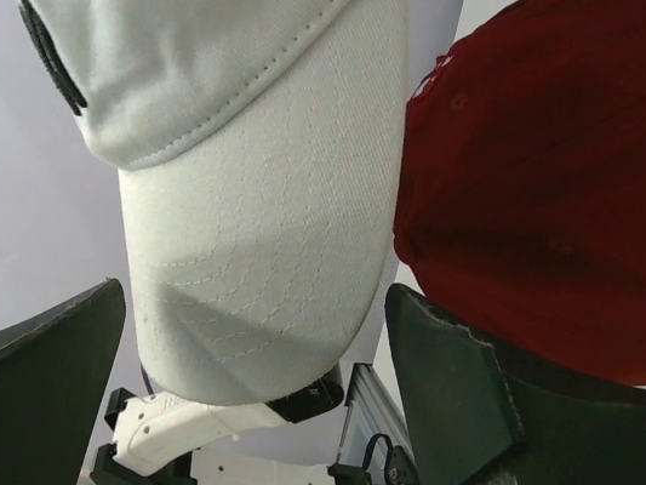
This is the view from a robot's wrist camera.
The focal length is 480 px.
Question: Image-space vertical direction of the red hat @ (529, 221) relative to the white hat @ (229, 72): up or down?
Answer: down

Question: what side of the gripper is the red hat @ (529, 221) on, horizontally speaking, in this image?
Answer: right

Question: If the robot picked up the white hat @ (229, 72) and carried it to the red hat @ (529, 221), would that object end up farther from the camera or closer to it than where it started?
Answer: farther

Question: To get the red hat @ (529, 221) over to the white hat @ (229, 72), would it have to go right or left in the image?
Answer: left

